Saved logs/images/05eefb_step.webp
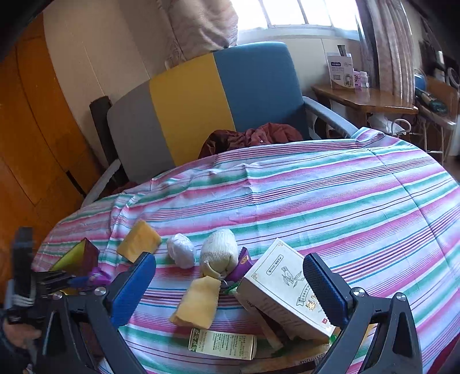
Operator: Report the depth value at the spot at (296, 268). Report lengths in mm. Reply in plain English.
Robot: Depth: 139 mm.
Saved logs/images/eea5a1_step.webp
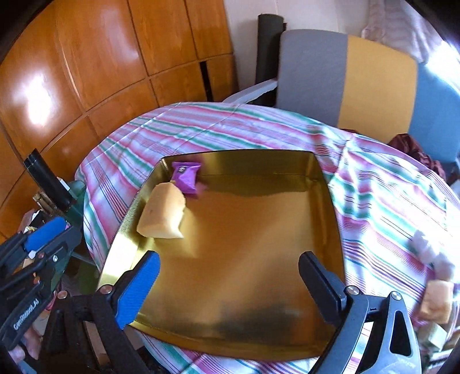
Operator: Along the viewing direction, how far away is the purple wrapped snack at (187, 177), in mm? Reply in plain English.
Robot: I'd estimate 298 mm.
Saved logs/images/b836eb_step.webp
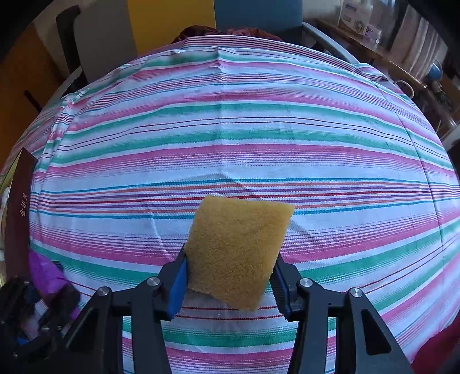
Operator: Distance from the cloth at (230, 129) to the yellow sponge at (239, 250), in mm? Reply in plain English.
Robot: About 124 mm apart.
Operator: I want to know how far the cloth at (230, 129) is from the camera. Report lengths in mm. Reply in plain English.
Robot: 169 mm or so.
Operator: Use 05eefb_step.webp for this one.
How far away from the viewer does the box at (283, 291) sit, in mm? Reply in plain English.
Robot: The box at (283, 291) sits about 125 mm away.
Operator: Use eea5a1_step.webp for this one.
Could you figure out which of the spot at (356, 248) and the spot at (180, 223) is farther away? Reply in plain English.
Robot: The spot at (180, 223) is farther.
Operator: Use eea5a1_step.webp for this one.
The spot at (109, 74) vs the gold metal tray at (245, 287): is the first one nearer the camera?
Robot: No.
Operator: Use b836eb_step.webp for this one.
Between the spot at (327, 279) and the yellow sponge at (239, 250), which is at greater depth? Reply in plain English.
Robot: That's the spot at (327, 279).
